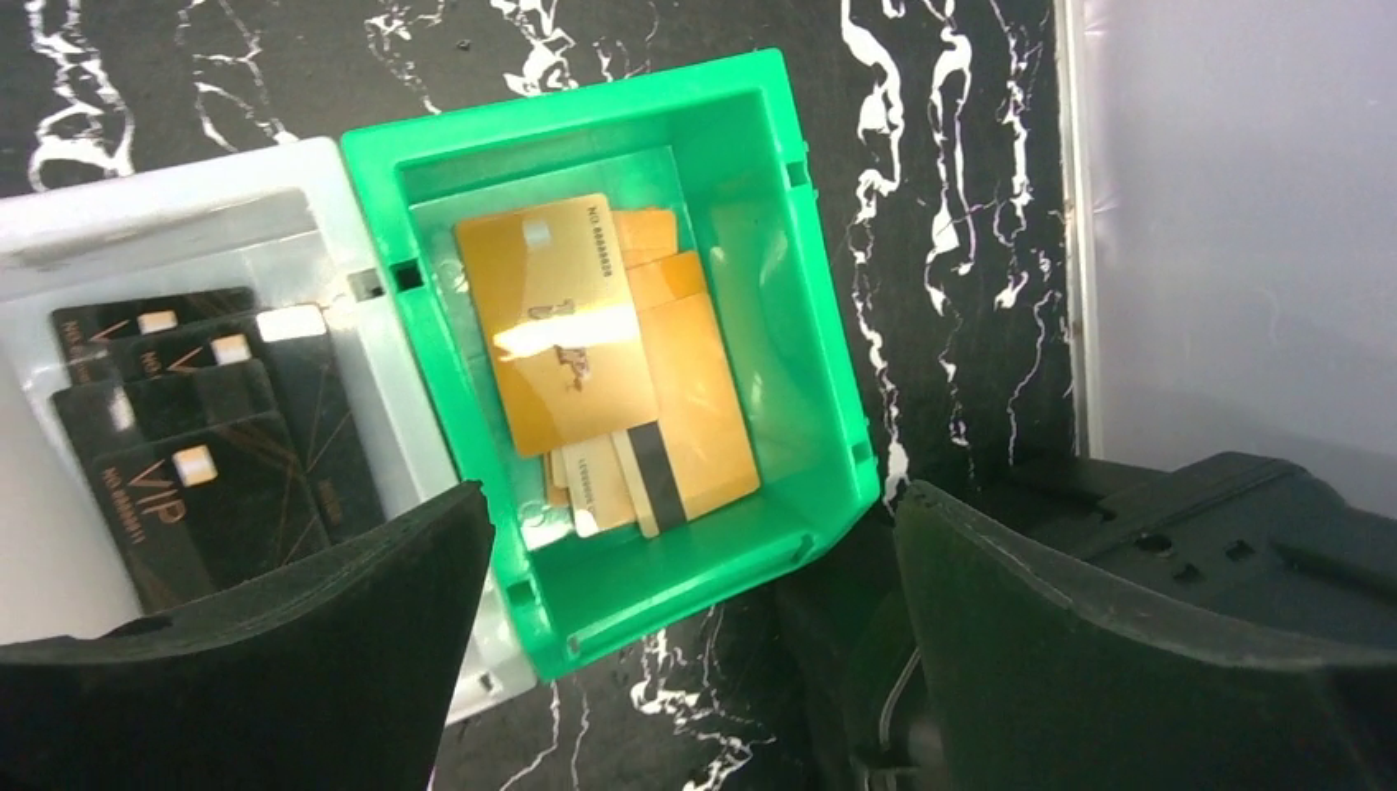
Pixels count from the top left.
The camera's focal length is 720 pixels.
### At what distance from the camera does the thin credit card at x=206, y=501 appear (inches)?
Roughly 8.9 in from the viewpoint.

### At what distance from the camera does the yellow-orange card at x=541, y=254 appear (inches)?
Roughly 9.9 in from the viewpoint.

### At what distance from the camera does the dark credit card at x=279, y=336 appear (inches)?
Roughly 9.0 in from the viewpoint.

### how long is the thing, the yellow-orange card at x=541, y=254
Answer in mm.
close to 85 mm

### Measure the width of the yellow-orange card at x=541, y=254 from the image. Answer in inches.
It's about 2.1 in across.

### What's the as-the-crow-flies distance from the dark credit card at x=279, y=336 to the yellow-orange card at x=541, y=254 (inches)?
approx 3.5 in

